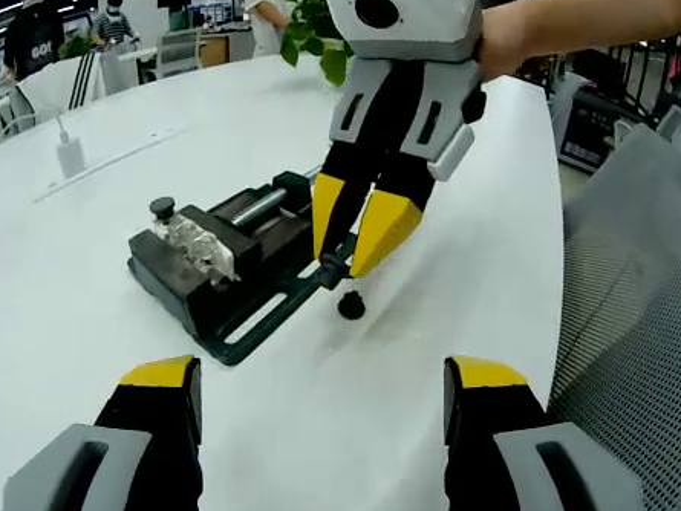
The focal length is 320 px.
Input: Tell which is farther away: the surface at column 81, row 155 or the rubber stopper at column 351, row 305.
Output: The surface at column 81, row 155.
Input: What is the range offset of the surface at column 547, row 279 behind the surface at column 407, row 13?
Output: Looks like 13.6 cm.
Input: What's the z-distance of the surface at column 127, row 199 from the camera?
Output: Close to 30.7 cm.
